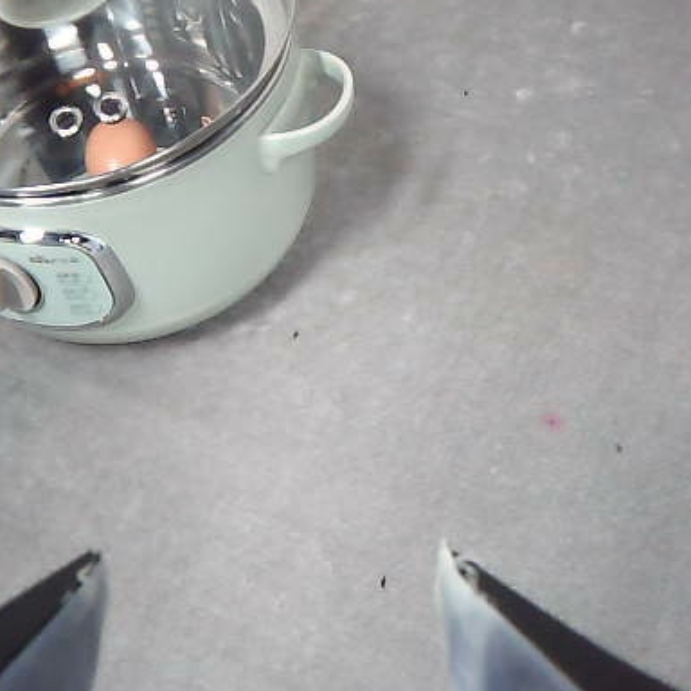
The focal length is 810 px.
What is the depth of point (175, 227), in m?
0.41
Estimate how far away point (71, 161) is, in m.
0.53
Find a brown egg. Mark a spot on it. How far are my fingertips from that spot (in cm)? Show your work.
Where the fingertips would meet: at (292, 610), depth ≈ 12.3 cm
Brown egg: at (117, 146), depth ≈ 49.0 cm
Forward = object depth - fingertip depth = 49.0 - 12.3 = 36.7 cm
Right of the fingertips ≈ -10.2 cm
Down from the fingertips ≈ -19.1 cm
Total distance = √(forward² + right² + down²) = √(36.7² + (-10.2)² + (-19.1)²) = 42.6 cm
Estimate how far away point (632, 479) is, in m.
0.42
